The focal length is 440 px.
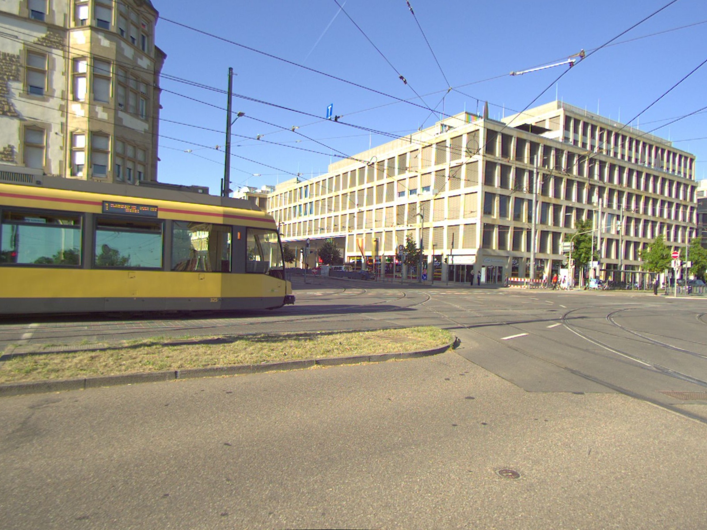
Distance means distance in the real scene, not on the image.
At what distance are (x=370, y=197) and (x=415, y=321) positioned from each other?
61477mm

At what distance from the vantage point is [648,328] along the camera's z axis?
12.7m

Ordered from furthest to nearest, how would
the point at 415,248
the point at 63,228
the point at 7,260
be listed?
the point at 415,248, the point at 63,228, the point at 7,260

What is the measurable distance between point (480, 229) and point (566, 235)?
1028 centimetres

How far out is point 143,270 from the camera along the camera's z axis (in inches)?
418

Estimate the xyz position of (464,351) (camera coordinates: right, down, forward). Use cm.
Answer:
(202, 152, 805)

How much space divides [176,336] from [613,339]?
9.31m

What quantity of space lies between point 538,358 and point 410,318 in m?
5.39

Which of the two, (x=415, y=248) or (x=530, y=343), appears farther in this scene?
(x=415, y=248)

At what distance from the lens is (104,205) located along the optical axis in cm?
1016

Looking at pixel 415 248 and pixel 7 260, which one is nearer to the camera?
pixel 7 260

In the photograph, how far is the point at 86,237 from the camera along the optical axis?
997 cm

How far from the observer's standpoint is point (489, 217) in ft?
180

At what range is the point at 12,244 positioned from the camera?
9.18 meters

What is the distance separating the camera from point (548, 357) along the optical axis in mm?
7643

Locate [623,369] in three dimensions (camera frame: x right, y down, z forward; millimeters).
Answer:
(4109, 1540, 6851)

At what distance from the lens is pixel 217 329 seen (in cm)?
927

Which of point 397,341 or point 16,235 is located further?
point 16,235

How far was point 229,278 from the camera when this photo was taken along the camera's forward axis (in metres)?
11.8

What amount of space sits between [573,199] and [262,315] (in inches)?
2506

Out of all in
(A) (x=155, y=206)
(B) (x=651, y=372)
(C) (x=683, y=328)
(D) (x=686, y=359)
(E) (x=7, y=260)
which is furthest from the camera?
(C) (x=683, y=328)

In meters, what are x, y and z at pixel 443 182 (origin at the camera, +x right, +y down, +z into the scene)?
(11.91, -10.63, 58.85)

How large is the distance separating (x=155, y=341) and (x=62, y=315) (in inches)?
201
